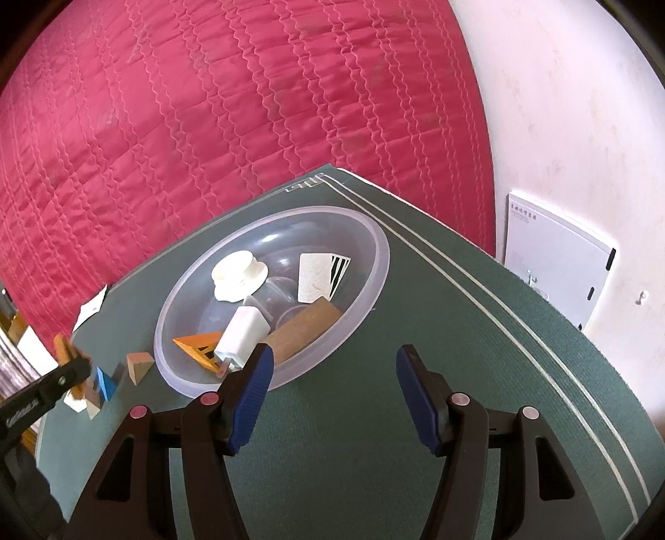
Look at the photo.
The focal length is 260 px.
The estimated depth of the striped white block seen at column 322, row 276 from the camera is 20.6 cm.
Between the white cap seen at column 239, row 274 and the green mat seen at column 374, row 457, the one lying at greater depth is the white cap.
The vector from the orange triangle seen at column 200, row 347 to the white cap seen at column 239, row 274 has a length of 9.6 cm.
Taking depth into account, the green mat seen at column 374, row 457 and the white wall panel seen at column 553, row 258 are 78.1 cm apart.
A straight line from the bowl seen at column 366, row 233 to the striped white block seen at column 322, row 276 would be 5.3 cm long.
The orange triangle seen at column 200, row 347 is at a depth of 16.1 cm.
